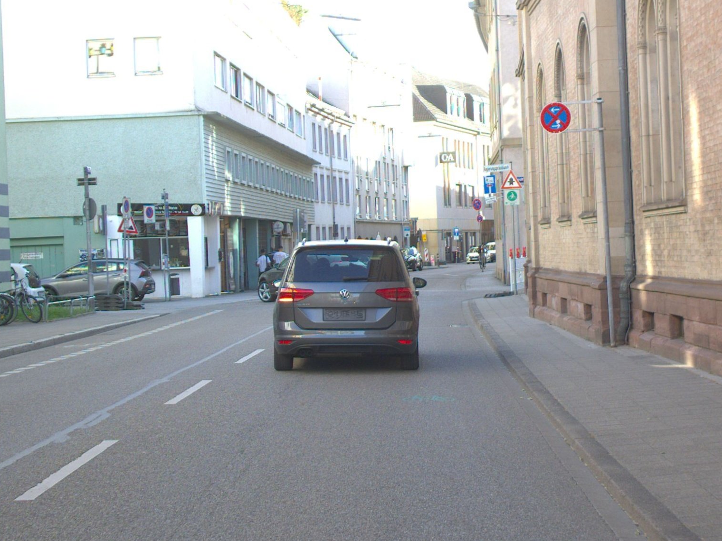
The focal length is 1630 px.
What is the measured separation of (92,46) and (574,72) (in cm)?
3251

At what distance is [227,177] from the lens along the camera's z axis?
189 feet

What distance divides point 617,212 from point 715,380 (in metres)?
6.09

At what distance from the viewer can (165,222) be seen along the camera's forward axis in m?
56.9

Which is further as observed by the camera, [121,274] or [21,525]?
[121,274]

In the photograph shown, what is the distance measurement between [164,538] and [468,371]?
11.3 metres

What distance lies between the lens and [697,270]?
1815cm

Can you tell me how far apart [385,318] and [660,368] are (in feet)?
10.7

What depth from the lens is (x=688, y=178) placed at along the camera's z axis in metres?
19.0

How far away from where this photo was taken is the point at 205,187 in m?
56.1

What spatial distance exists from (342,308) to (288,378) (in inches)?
40.2

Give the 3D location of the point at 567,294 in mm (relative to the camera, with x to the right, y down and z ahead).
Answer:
(3553, 420, 28008)

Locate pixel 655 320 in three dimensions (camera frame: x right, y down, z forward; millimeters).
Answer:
(3715, 628, 20501)

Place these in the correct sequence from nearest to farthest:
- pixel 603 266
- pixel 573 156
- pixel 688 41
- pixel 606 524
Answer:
1. pixel 606 524
2. pixel 688 41
3. pixel 603 266
4. pixel 573 156

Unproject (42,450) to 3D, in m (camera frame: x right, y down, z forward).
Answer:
(-2.39, 1.34, 12.22)

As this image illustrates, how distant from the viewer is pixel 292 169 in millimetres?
76620

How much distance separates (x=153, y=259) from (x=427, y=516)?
146 feet

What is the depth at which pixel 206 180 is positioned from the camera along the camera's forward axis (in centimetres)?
5617

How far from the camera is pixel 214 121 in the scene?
184 ft

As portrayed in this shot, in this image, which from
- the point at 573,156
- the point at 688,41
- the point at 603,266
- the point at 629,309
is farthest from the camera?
the point at 573,156

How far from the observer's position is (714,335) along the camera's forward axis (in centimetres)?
1699

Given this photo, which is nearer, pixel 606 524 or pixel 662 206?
pixel 606 524

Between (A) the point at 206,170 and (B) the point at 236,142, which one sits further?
(B) the point at 236,142
